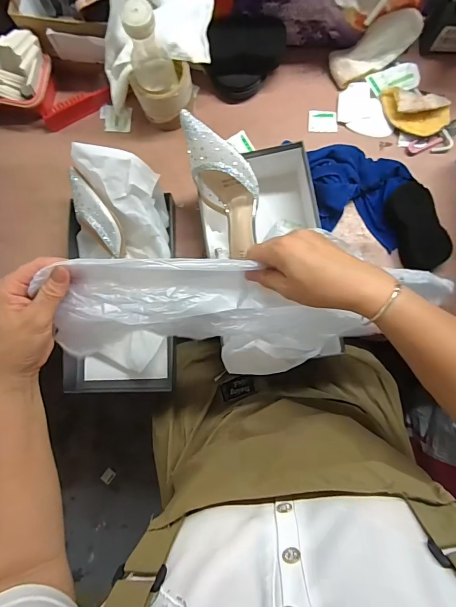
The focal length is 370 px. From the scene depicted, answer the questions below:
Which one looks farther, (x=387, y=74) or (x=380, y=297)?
(x=387, y=74)

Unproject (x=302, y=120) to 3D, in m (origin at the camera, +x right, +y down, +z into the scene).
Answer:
(0.122, -0.298, 0.607)

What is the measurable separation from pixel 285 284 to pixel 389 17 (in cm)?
47.6

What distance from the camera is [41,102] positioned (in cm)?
61.5

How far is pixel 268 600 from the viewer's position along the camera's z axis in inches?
8.80

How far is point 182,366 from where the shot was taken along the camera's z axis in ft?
1.944

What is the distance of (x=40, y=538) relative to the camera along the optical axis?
355 millimetres

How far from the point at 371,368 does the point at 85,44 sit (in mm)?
664

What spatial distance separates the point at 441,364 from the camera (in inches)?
12.74

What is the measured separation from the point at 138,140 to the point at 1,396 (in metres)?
0.470

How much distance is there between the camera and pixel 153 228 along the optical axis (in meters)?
0.536

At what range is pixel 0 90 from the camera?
587mm

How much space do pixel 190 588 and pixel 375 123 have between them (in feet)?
2.130

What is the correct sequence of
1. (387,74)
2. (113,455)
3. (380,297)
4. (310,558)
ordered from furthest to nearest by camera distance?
1. (113,455)
2. (387,74)
3. (380,297)
4. (310,558)

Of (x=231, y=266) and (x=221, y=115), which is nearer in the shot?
(x=231, y=266)

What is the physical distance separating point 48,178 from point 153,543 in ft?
1.953

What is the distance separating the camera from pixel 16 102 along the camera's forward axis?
1.972 ft

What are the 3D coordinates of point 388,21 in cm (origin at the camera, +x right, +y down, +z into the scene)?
(23.3, -41.2, 54.3)

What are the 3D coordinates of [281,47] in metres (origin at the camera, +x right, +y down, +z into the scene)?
(0.081, -0.390, 0.567)

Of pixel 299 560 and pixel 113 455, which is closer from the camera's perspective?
pixel 299 560

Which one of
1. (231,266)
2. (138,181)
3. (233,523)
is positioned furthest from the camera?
(138,181)

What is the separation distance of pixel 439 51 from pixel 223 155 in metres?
0.413

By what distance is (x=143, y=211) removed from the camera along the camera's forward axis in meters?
0.532
